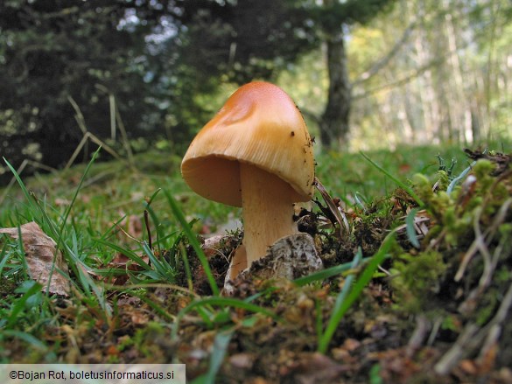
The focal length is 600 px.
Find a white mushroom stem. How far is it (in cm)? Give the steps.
Pixel: (264, 210)
Edges: (263, 170), (264, 254)
Span in pixels = √((264 − 263)² + (254 − 170)²) = 84 px
Real span ≈ 4.6 cm
Distance = focal length × real span ÷ span in pixels = 600 × 4.6 ÷ 84 = 32.9 cm
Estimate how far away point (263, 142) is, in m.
0.279
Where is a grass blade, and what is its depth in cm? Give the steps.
Pixel: (354, 293)
Edges: (318, 349), (393, 232)
Span in pixels = √((393 − 318)² + (349 − 232)²) = 139 px
Real span ≈ 5.6 cm
Distance = focal length × real span ÷ span in pixels = 600 × 5.6 ÷ 139 = 24.2 cm
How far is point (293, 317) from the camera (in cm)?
24.7
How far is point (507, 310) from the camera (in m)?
0.222
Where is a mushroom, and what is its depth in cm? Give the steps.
Pixel: (255, 165)
Edges: (253, 83), (255, 260)
Span in pixels = √((255 − 253)² + (260 − 83)²) = 177 px
Real span ≈ 8.8 cm
Distance = focal length × real span ÷ span in pixels = 600 × 8.8 ÷ 177 = 29.8 cm
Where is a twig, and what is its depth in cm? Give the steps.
Pixel: (333, 207)
Edges: (315, 178), (347, 233)
Span in pixels = √((347 − 315)² + (233 − 178)²) = 64 px
Real span ≈ 3.5 cm
Distance = focal length × real span ÷ span in pixels = 600 × 3.5 ÷ 64 = 32.8 cm
